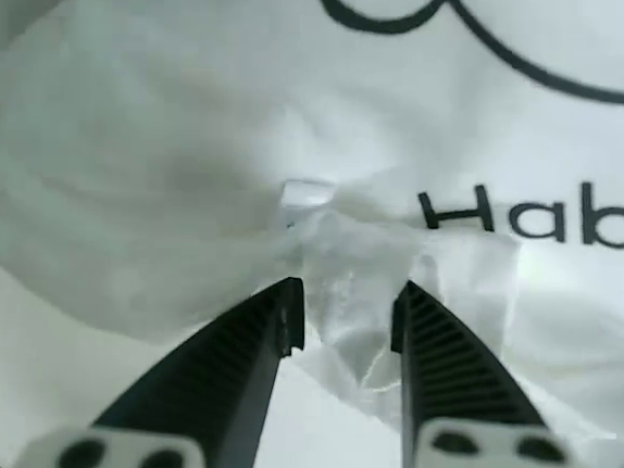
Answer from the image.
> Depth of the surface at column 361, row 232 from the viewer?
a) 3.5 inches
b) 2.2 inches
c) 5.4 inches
c
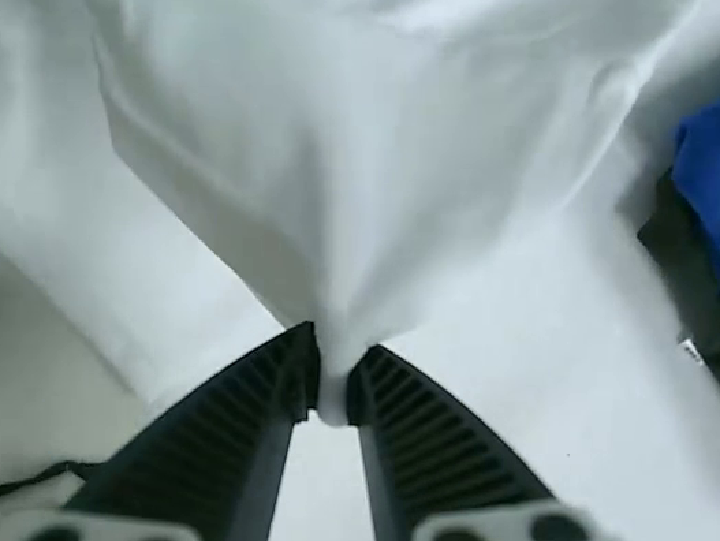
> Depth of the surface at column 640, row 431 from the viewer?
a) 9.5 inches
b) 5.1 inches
a
